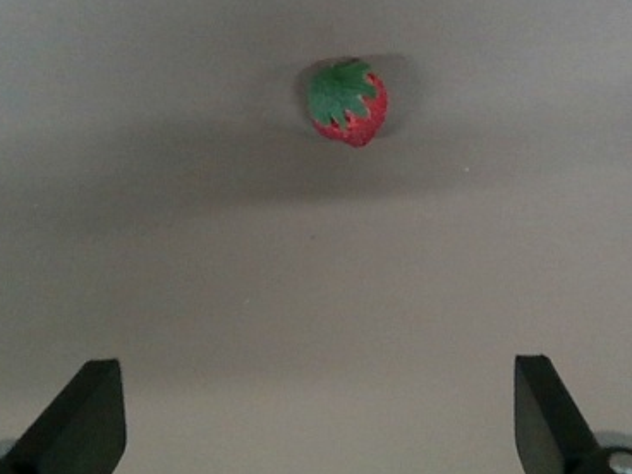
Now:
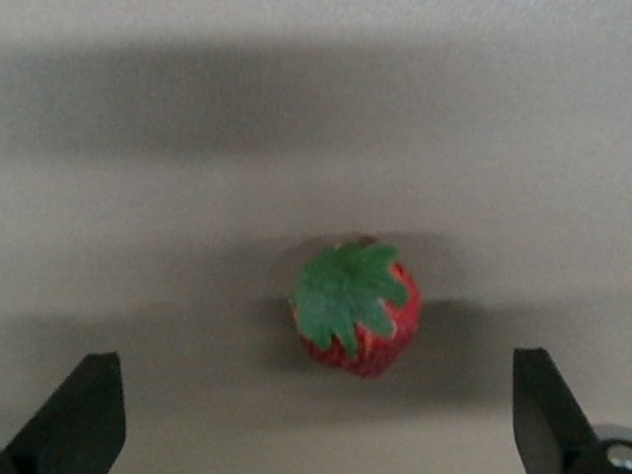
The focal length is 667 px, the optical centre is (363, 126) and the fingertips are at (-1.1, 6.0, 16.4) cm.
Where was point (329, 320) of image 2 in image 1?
[328, 109]
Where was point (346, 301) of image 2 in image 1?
[337, 97]
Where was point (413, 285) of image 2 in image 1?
[381, 87]
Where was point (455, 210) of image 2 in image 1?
[411, 39]
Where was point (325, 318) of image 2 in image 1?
[325, 108]
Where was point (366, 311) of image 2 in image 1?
[350, 103]
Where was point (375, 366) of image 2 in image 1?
[360, 138]
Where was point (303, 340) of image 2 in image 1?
[312, 121]
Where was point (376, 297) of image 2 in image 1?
[356, 94]
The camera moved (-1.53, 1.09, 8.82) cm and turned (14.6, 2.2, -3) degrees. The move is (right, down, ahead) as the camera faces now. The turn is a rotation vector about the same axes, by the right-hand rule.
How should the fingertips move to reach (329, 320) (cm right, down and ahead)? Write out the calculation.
Match in image 1: (328, 109)
Lens distortion: small
With the camera's turn undone = (328, 109) rotated by (-14.6, -2.2, 3) degrees = (297, 279)
Parallax in y = 279 - 320 = -41 px
Pixels from centre = 279 - 126 = 153 px
Depth = (focal length * move down - pixels from centre * move ahead) / parallax = (667 * 1.09 - 153 * 8.82) / (-41) = (727.03 - 1349.46) / (-41) = -622.43 / (-41) = 15.2 cm
Right of the camera = (x - centre x) * depth / focal length = (329 - 363) * 15.2 / 667 = -0.8 cm
Down from the camera = (y - centre y) * depth / focal length = (320 - 126) * 15.2 / 667 = 4.4 cm
From the fingertips = (right, down, depth) - fingertips = (-0.8, 4.4, 15.2) - (-1.1, 6.0, 16.4) = (0.3, -1.6, -1.2) cm
Between the fingers? maybe
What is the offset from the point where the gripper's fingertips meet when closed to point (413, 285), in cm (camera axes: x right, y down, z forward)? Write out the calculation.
Match in image 1: (381, 87)
Lens distortion: small
With the camera's turn undone = (381, 87) rotated by (-14.6, -2.2, 3) degrees = (353, 259)
Parallax in x = 353 - 413 = -60 px
Pixels from centre = 353 - 363 = -10 px
Depth = (focal length * move right - pixels from centre * move ahead) / parallax = (667 * (-1.53) - (-10) * 8.82) / (-60) = (-1020.51 - (-88.2)) / (-60) = -932.31 / (-60) = 15.5 cm
Right of the camera = (x - centre x) * depth / focal length = (413 - 363) * 15.5 / 667 = 1.2 cm
Down from the camera = (y - centre y) * depth / focal length = (285 - 126) * 15.5 / 667 = 3.7 cm
From the fingertips = (right, down, depth) - fingertips = (1.2, 3.7, 15.5) - (-1.1, 6.0, 16.4) = (2.3, -2.3, -0.9) cm
Between the fingers? no
